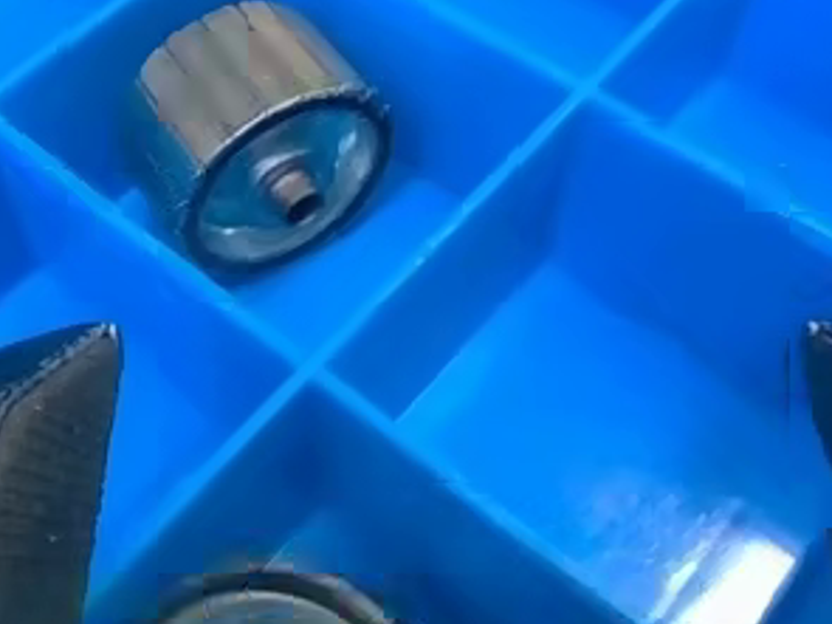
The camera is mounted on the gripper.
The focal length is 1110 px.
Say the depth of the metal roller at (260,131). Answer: ~14.5 centimetres
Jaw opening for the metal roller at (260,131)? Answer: ~3.3 centimetres
